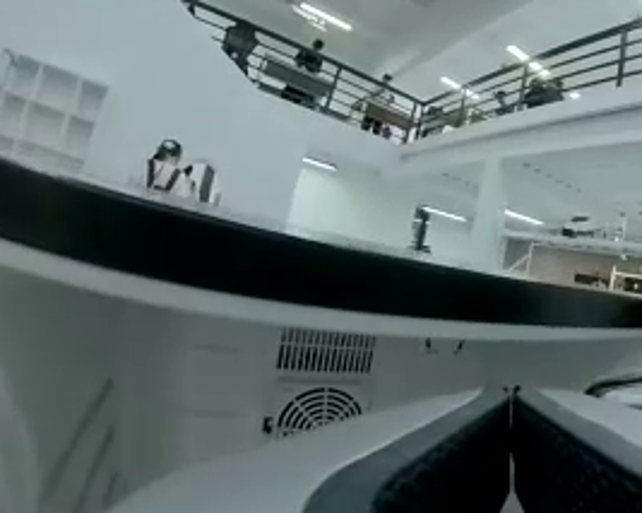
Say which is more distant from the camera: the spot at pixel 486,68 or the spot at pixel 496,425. Comparing how far the spot at pixel 486,68 and the spot at pixel 496,425 are from the camera, the farther is the spot at pixel 486,68.
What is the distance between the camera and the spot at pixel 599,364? The spot at pixel 599,364 appears at a camera distance of 0.7 ft.
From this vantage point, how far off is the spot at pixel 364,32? The spot at pixel 364,32 sits 20.1 ft from the camera.
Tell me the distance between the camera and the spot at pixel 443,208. The spot at pixel 443,208 lies at roughly 18.1 ft from the camera.
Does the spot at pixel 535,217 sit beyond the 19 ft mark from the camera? no
